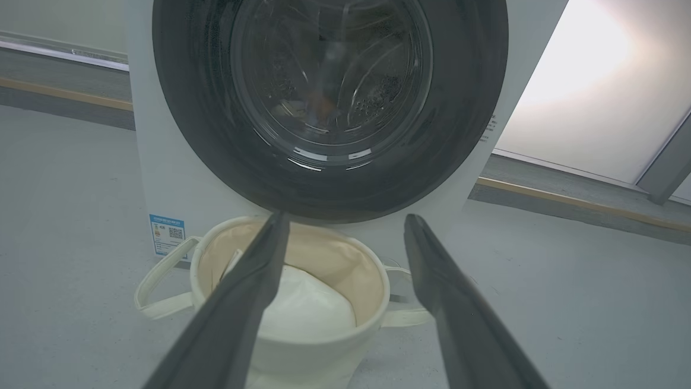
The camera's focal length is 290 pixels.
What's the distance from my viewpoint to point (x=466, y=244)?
38.7 inches
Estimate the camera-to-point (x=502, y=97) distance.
17.7 inches
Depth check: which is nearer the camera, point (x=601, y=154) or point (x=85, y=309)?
Point (x=85, y=309)
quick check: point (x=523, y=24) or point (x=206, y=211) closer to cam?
Point (x=523, y=24)
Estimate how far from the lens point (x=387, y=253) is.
25.2 inches
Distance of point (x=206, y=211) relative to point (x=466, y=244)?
31.7 inches
